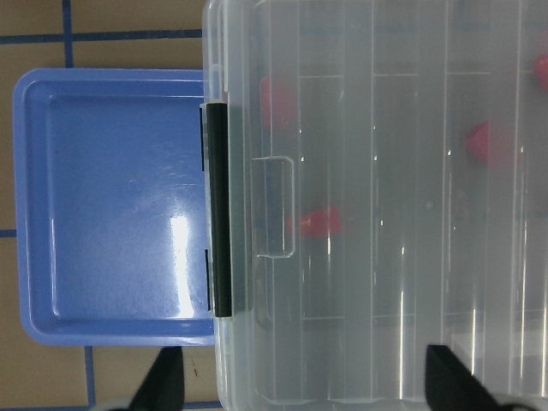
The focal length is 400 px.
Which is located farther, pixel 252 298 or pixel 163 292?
pixel 163 292

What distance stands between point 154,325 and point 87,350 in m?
0.096

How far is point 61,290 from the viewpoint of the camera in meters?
0.505

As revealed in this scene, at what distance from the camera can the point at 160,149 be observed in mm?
495

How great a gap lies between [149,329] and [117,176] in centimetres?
19.6

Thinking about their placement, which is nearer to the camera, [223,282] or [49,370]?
[223,282]

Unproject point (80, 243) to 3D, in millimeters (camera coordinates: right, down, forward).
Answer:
(-250, 49, 501)

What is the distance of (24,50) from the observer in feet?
1.599

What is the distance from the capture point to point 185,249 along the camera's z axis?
0.503 meters

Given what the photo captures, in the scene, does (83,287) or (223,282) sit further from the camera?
(83,287)

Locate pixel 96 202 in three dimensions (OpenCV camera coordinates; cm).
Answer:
(-22.8, -0.3, 49.8)

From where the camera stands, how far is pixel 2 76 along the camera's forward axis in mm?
489

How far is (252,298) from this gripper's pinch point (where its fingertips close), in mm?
184

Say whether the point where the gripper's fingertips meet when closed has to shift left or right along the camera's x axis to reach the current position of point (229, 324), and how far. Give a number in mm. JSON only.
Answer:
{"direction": "left", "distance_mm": 52}

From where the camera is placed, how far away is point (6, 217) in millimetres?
498

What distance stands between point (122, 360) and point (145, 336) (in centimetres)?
6.0

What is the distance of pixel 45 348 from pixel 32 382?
0.050 metres

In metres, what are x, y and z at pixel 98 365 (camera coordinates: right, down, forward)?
(-0.232, 0.208, 0.513)

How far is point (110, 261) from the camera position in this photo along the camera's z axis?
0.503 meters

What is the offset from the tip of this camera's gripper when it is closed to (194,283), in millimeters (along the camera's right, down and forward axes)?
(-118, 42, 346)

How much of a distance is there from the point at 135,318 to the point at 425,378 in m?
0.441

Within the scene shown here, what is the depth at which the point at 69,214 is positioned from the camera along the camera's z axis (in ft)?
1.635

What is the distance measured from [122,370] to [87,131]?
12.18 inches

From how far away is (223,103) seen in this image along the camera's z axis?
322mm

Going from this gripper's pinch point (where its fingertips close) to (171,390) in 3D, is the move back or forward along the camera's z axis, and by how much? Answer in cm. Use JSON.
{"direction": "back", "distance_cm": 3.2}
